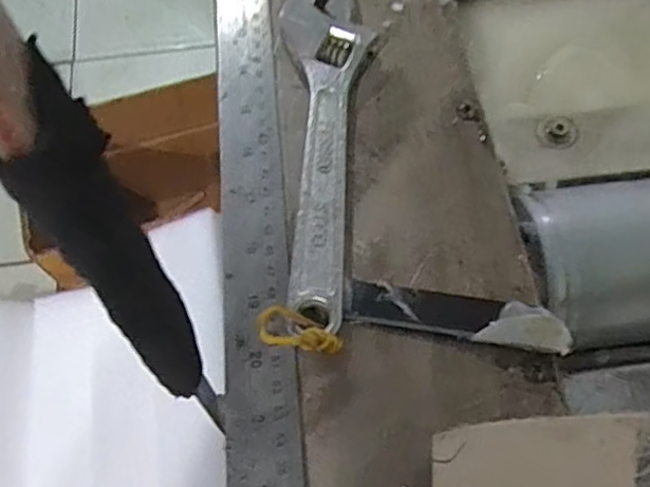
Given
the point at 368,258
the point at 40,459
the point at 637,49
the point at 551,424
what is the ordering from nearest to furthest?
the point at 551,424 → the point at 368,258 → the point at 637,49 → the point at 40,459

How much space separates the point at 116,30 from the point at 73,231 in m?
1.21

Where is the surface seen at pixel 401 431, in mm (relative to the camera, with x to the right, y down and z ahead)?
(29, 71, 244)

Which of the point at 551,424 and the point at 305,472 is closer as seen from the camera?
the point at 551,424

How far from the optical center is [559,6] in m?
0.40

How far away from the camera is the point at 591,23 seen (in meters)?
0.40

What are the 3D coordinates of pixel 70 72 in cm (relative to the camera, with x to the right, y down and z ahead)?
(-44.6, -30.0, 114.1)

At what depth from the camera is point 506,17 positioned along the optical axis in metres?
0.39

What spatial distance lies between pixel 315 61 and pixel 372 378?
15.8cm

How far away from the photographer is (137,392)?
24.98 inches

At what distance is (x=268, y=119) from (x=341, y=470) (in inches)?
6.46

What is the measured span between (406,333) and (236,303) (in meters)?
0.07

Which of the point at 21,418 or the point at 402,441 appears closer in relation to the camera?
the point at 402,441

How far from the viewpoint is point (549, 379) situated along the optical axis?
253mm

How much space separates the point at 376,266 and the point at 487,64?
176 millimetres

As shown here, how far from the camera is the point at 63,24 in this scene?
120.0 centimetres

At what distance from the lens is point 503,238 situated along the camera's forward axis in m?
0.28

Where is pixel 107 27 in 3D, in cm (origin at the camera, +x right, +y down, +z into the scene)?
(-41.1, -40.8, 122.9)

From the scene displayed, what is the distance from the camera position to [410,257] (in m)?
0.28

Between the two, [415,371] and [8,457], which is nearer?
[415,371]

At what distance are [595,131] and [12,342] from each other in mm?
617

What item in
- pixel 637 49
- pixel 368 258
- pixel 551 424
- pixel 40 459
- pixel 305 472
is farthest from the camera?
pixel 40 459

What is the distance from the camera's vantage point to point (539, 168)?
0.32 meters
